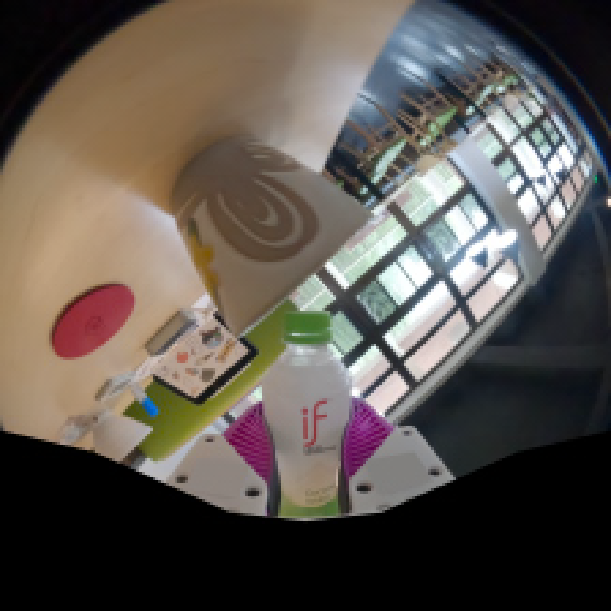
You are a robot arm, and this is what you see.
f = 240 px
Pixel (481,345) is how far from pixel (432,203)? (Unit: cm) Measured in 3D, the distance from pixel (432,203) to pixel (481,345) is 228.5 centimeters.
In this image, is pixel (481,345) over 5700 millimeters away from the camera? No
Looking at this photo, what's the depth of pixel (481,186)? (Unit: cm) The estimated depth of pixel (481,186) from the camera is 234.9 centimeters.
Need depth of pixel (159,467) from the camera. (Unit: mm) Pixel (159,467) sits 1210 millimeters from the camera.
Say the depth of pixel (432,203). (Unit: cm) Pixel (432,203) sits 295.7 centimeters from the camera.
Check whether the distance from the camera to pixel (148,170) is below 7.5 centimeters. No
